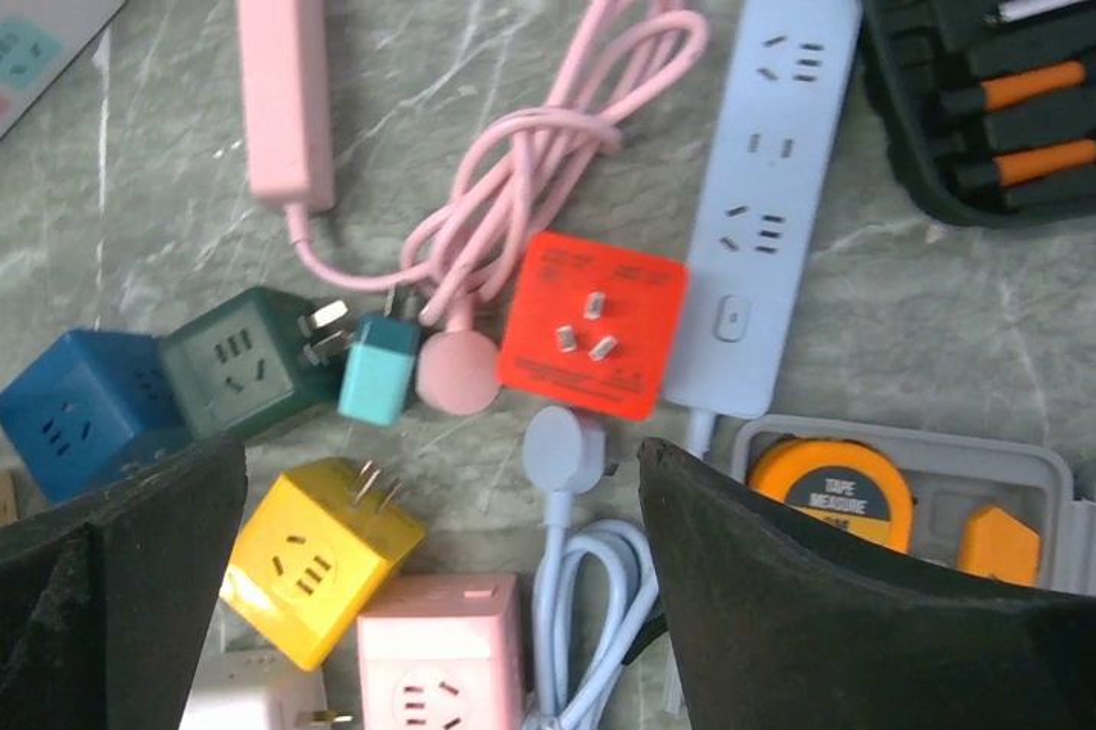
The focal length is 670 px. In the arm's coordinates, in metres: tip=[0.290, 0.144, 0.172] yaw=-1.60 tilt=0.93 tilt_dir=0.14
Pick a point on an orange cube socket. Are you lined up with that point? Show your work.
Orange cube socket: pixel (599, 291)
Spot straight below the gripper: (530, 417)
Gap right in the image ≈ 0.034 m
Gap up in the image ≈ 0.049 m
Image right, in the arm's axes = (cos(yaw), sin(yaw)) = (cos(-1.60), sin(-1.60)) = (-0.029, -1.000)
Image up, in the arm's axes = (-sin(yaw), cos(yaw)) = (1.000, -0.029)
Move = gap right × image right + gap up × image up = 0.034 × (-0.029, -1.000) + 0.049 × (1.000, -0.029) = (0.048, -0.035) m
Goal = tip + move = (0.290, 0.144) + (0.048, -0.035) = (0.338, 0.109) m
Distance to move = √(0.048² + (-0.035)²) = 0.059 m
Lined up (within 0.02 m)? 0.059 ≥ 0.02, so no
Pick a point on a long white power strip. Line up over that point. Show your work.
Long white power strip: pixel (793, 46)
Spot straight below the gripper: (530, 417)
Gap right in the image ≈ 0.111 m
Gap up in the image ≈ 0.149 m
Image right, in the arm's axes = (cos(yaw), sin(yaw)) = (cos(-1.60), sin(-1.60)) = (-0.029, -1.000)
Image up, in the arm's axes = (-sin(yaw), cos(yaw)) = (1.000, -0.029)
Move = gap right × image right + gap up × image up = 0.111 × (-0.029, -1.000) + 0.149 × (1.000, -0.029) = (0.146, -0.115) m
Goal = tip + move = (0.290, 0.144) + (0.146, -0.115) = (0.436, 0.029) m
Distance to move = √(0.146² + (-0.115)²) = 0.186 m
Lined up to begin with (within 0.02 m)? 0.186 ≥ 0.02, so no
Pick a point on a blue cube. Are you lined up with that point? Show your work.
Blue cube: pixel (86, 412)
Spot straight below the gripper: (530, 417)
Gap right in the image ≈ -0.183 m
Gap up in the image ≈ 0.003 m
Image right, in the arm's axes = (cos(yaw), sin(yaw)) = (cos(-1.60), sin(-1.60)) = (-0.029, -1.000)
Image up, in the arm's axes = (-sin(yaw), cos(yaw)) = (1.000, -0.029)
Move = gap right × image right + gap up × image up = -0.183 × (-0.029, -1.000) + 0.003 × (1.000, -0.029) = (0.008, 0.183) m
Goal = tip + move = (0.290, 0.144) + (0.008, 0.183) = (0.298, 0.327) m
Distance to move = √(0.008² + 0.183²) = 0.183 m
Lined up (within 0.02 m)? 0.183 ≥ 0.02, so no
